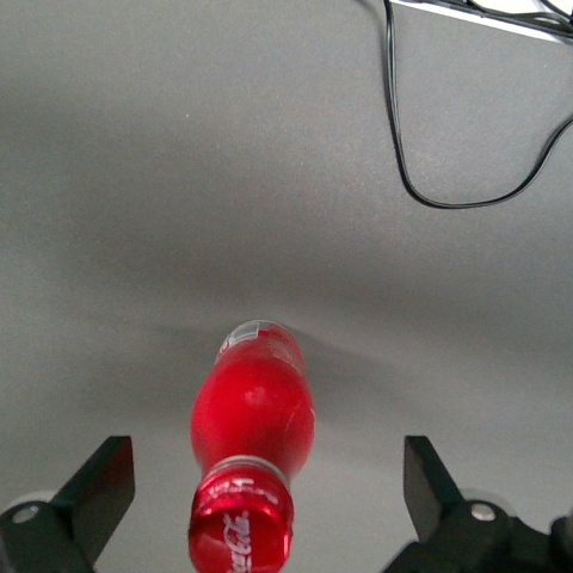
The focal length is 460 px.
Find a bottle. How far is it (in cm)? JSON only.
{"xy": [253, 418], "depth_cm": 15.6}
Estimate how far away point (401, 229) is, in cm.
29.1
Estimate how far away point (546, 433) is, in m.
0.310
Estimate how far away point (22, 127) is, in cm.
27.2
